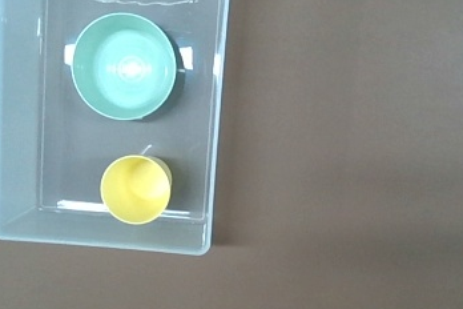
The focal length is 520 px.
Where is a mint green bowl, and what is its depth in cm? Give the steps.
Pixel: (124, 56)
Edges: (124, 13), (124, 119)
Apparent size = 119 - 13 = 106 px
Physical size ~ 12.4 cm
Depth = focal length * physical size / apparent size = 520 * 12.4 / 106 = 60.8 cm
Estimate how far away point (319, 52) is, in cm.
63.2
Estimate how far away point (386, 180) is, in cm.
65.3
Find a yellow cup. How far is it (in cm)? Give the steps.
Pixel: (136, 181)
Edges: (102, 184), (169, 195)
Apparent size = sqrt((169 - 102)**2 + (195 - 184)**2) = 68 px
Physical size ~ 7.5 cm
Depth = focal length * physical size / apparent size = 520 * 7.5 / 68 = 57.4 cm
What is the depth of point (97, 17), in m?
0.625
